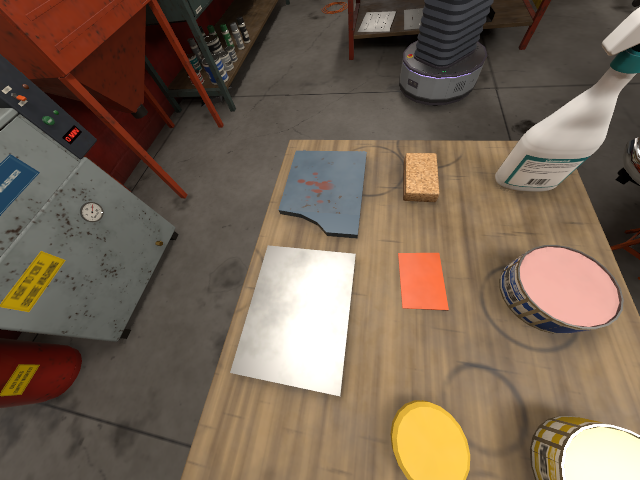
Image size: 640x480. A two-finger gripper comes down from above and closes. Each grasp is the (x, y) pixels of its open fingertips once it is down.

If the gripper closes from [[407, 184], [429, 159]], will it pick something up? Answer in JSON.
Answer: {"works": false, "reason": "finger_hits_object"}

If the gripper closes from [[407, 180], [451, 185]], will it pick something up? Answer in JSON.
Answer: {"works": false, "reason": "finger_hits_object"}

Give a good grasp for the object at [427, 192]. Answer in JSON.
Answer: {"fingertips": [[398, 180], [440, 180]]}

